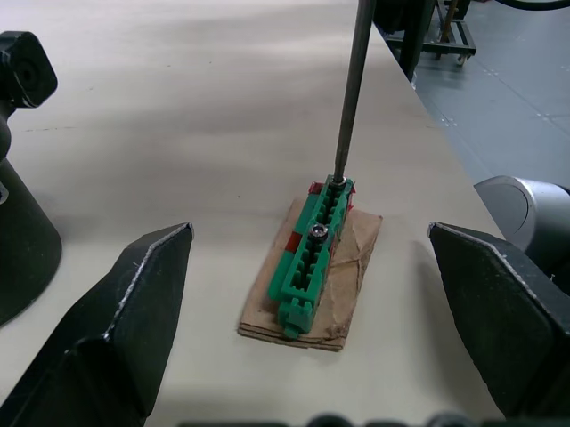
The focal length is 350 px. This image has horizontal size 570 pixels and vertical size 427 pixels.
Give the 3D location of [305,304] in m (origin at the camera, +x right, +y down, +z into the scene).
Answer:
(0.005, 0.022, 0.084)

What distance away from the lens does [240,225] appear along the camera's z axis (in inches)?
4.62

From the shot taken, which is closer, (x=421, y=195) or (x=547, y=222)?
(x=421, y=195)

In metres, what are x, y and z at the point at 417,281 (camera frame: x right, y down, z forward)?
(0.040, 0.021, 0.104)

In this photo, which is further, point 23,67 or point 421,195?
point 421,195

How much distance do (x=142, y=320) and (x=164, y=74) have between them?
0.526 ft

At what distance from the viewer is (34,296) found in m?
0.096

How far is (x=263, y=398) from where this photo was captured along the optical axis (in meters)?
0.082

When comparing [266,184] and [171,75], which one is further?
[171,75]

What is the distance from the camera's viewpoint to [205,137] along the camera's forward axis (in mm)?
150

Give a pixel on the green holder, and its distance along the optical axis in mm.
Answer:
(313, 251), 95 mm

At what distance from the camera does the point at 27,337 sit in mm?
89

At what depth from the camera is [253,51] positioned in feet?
0.691

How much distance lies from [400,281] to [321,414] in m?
0.044

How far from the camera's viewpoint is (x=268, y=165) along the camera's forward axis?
5.45 inches

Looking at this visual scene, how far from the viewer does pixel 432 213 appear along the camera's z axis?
12.3 centimetres

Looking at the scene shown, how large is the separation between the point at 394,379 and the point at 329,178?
0.058 m
